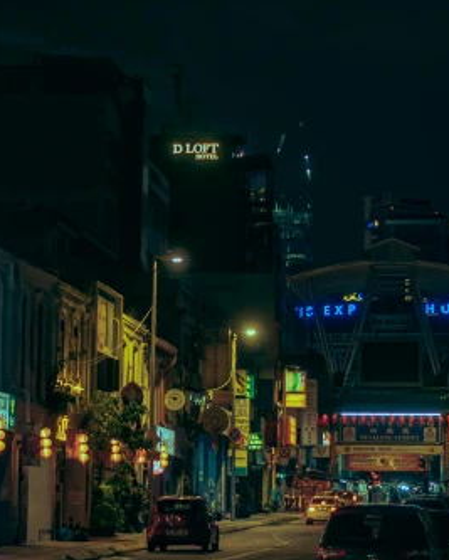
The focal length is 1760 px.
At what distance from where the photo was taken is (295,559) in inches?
1928

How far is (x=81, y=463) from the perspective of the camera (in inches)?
2531

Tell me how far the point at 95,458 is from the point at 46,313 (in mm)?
10102

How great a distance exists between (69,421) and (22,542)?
26.7 feet

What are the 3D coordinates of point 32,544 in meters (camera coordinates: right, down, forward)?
(-6.07, 8.35, 55.61)

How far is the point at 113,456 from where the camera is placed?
229ft

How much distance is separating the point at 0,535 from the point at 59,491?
8.00m

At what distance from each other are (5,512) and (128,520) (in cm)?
1780

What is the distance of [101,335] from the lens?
223ft

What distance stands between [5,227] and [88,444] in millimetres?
10288

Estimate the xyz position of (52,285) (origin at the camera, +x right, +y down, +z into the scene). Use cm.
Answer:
(-581, 17, 5941)

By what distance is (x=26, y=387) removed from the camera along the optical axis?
184 ft

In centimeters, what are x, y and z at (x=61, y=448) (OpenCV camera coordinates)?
(-566, 584, 6099)

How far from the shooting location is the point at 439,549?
2755cm

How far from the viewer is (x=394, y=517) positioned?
2691cm

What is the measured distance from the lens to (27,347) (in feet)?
185

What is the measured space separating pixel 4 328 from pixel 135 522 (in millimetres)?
20802

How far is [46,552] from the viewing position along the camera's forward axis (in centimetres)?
4960
